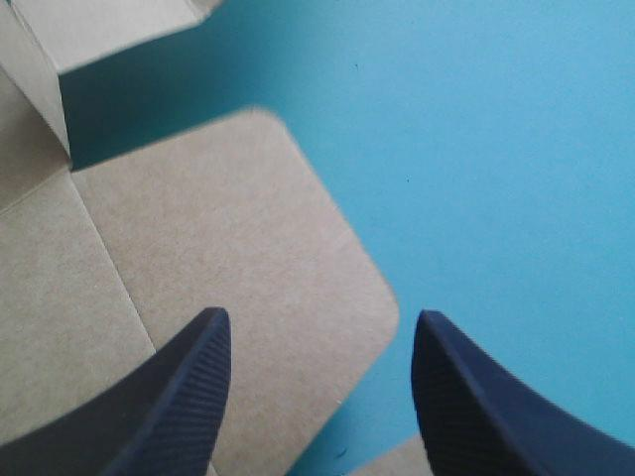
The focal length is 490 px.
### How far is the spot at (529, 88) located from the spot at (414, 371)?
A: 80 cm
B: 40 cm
B

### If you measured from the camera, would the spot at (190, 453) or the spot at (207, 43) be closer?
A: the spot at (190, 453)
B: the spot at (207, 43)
A

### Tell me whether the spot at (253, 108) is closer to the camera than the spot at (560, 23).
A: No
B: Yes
B

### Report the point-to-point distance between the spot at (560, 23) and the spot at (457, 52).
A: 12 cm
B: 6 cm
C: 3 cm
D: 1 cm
A

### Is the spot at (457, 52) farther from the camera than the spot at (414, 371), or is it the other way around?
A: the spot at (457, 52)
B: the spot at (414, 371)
A

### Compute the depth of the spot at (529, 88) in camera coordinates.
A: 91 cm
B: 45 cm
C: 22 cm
B

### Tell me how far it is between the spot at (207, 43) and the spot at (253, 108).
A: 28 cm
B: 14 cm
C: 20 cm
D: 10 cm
D

